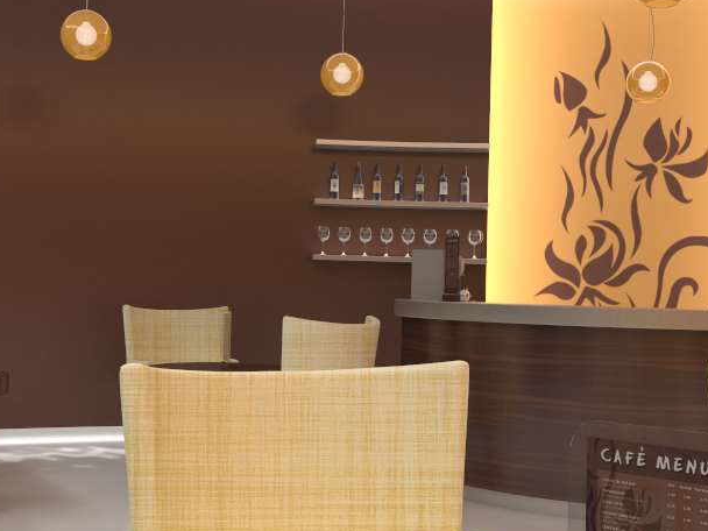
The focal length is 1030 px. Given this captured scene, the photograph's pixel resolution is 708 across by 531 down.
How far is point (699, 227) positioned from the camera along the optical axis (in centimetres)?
829

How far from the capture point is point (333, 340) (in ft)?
16.7

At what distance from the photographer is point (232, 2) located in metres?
7.91

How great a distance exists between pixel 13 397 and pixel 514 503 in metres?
3.74

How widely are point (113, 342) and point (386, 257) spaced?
212 centimetres

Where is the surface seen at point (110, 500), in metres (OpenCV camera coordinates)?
(-1.30, 1.25, 5.48)

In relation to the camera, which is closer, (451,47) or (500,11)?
(451,47)

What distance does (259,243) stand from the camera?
7.92m

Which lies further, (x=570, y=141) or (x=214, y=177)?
(x=570, y=141)

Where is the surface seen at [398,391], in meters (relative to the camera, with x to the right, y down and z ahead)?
(0.09, 0.26, 2.15)

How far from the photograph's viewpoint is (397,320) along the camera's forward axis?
8012 millimetres

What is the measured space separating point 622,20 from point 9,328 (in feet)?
17.7

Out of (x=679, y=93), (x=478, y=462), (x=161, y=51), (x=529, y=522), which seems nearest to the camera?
(x=529, y=522)

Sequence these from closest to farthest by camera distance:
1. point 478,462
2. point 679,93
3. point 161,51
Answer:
point 478,462, point 161,51, point 679,93

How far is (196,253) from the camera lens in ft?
25.6

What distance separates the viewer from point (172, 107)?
7.77 meters

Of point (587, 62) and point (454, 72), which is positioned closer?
point (454, 72)

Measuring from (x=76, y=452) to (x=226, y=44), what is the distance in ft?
10.6

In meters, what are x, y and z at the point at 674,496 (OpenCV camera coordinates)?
(0.35, 0.25, 1.13)

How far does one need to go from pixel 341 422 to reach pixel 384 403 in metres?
0.10

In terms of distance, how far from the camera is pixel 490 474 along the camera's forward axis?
18.4ft

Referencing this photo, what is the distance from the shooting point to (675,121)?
837 cm

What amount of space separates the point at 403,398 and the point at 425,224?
593 cm
